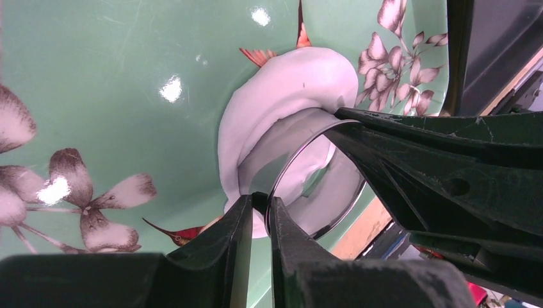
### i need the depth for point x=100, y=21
8.9 cm

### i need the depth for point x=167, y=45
10.5 cm

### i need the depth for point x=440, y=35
19.7 cm

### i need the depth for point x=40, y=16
8.1 cm

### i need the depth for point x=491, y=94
31.4 cm

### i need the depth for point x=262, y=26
12.4 cm

